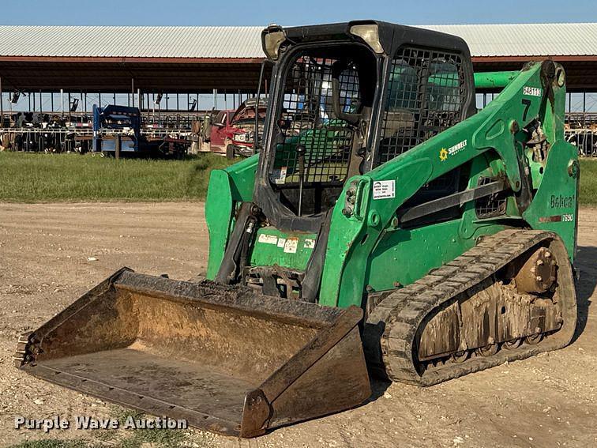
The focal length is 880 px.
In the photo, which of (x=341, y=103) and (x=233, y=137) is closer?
(x=341, y=103)

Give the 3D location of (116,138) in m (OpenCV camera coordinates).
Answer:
(-5.25, -2.46, 25.44)

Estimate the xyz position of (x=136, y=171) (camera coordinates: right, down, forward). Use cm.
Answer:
(-397, -128, 2158)

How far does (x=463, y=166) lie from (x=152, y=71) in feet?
104

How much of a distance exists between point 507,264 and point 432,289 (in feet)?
3.24

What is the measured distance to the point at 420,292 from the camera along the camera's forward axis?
5.87 m

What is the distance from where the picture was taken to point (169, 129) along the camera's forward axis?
114 feet

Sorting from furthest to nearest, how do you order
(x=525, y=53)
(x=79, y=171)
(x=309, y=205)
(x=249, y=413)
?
1. (x=525, y=53)
2. (x=79, y=171)
3. (x=309, y=205)
4. (x=249, y=413)

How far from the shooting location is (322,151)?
7164mm

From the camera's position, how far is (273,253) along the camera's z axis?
20.9 feet

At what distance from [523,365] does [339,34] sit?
2.75 m

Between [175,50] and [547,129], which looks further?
[175,50]

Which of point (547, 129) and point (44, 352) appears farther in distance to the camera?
point (547, 129)

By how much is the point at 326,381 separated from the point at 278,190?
7.30ft

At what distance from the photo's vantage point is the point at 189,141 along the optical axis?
95.4 feet

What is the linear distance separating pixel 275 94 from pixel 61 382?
278 centimetres

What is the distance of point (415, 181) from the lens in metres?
5.98

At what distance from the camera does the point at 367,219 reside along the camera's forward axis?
5680mm

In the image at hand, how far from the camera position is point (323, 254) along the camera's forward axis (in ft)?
19.2

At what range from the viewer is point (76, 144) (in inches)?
1224

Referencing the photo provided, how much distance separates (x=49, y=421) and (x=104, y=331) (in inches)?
54.6

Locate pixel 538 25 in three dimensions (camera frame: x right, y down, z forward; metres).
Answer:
(11.10, -9.18, 40.81)

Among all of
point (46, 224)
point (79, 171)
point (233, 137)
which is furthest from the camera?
point (233, 137)
